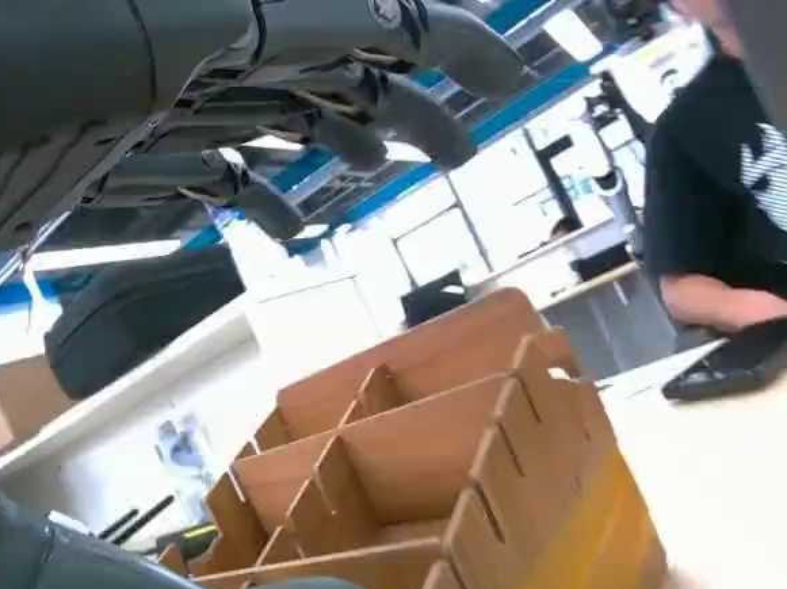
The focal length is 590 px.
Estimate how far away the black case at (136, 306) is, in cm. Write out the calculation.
Actual size: about 11.2 cm
Opposite edges: (110, 267), (164, 346)
Apparent size = sqrt((164 - 110)^2 + (346 - 267)^2) = 96 px
Depth = focal length * actual size / apparent size = 590 * 11.2 / 96 = 68.8 cm
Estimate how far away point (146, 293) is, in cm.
69.2
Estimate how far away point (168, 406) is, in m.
0.982
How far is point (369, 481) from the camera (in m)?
0.277
